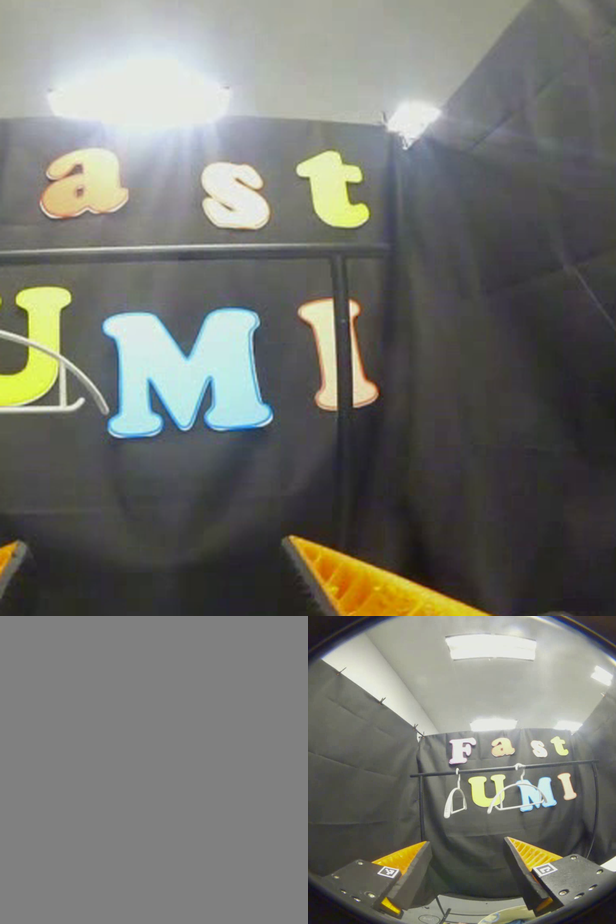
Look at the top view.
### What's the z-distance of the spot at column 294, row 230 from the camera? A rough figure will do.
The camera is 1.4m from the spot at column 294, row 230.

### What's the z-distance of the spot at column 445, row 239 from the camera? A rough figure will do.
The camera is 1.2m from the spot at column 445, row 239.

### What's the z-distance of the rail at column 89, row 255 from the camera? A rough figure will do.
The camera is 0.5m from the rail at column 89, row 255.

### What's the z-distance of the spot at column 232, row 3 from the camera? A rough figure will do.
The camera is 2.2m from the spot at column 232, row 3.

